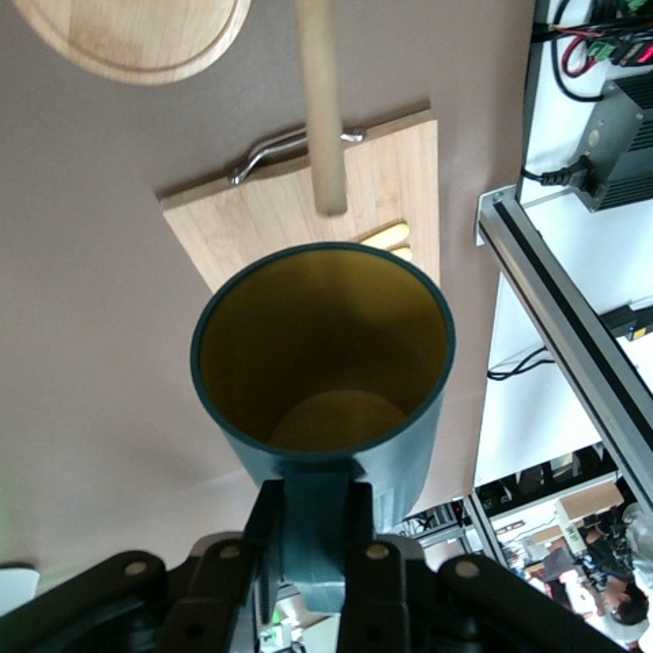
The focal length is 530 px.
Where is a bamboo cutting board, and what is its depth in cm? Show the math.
Pixel: (227, 225)
Edge pixels: (162, 207), (437, 197)
Apparent size = √((437 - 162)² + (207 - 197)²) = 275 px
Actual size ≈ 25.1 cm
Distance = focal length · actual size / apparent size = 530 · 25.1 / 275 = 48.4 cm
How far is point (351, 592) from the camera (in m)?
0.097
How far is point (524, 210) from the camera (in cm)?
55.0
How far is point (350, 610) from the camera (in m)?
0.091
